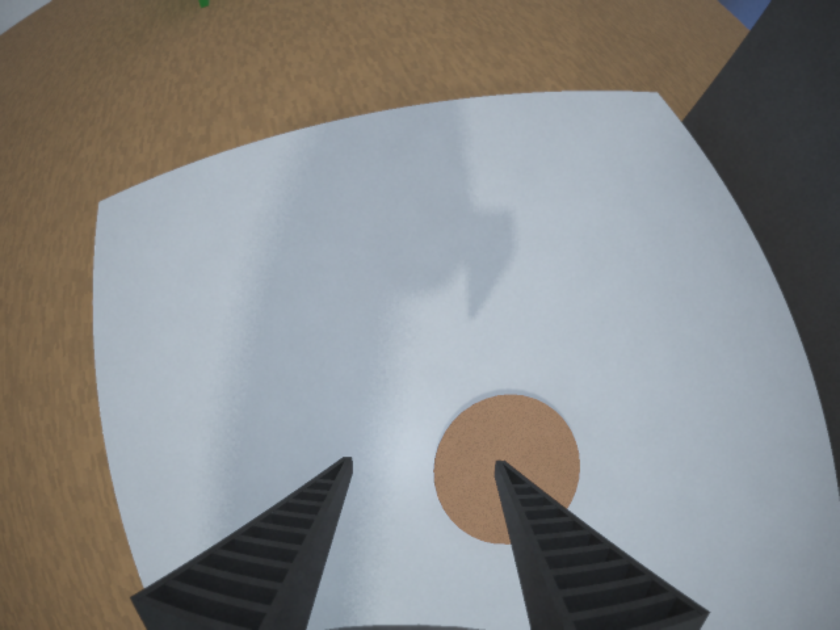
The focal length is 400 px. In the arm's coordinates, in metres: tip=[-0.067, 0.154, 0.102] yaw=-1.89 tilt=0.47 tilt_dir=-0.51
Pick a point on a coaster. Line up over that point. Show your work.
Coaster: pixel (508, 439)
Spot straight below the gripper: (410, 460)
Offset right in the picture ≈ 0.063 m
Offset up in the picture ≈ 0.013 m
Picture right, in the arm's axes = (cos(yaw), sin(yaw)) = (cos(-1.89), sin(-1.89)) = (-0.314, -0.949)
Picture up, in the arm's axes = (-sin(yaw), cos(yaw)) = (0.949, -0.314)
Move = offset right * picture right + offset up * picture up = 0.063 * (-0.314, -0.949) + 0.013 * (0.949, -0.314) = (-0.007, -0.064) m
Target = tip + move = (-0.067, 0.154) + (-0.007, -0.064) = (-0.074, 0.090) m
Length of the move = sqrt((-0.007)^2 + (-0.064)^2) = 0.064 m
Already lined up (within 0.02 m)? 0.064 >= 0.02, so no
